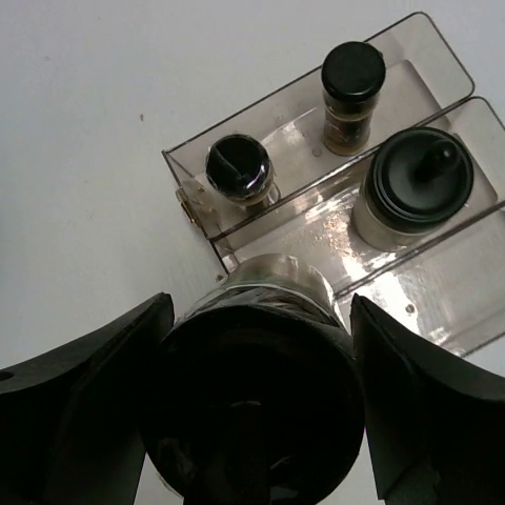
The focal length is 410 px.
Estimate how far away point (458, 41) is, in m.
0.365
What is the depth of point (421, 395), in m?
0.075
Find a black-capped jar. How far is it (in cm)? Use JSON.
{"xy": [354, 68], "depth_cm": 25.9}
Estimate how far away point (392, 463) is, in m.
0.093
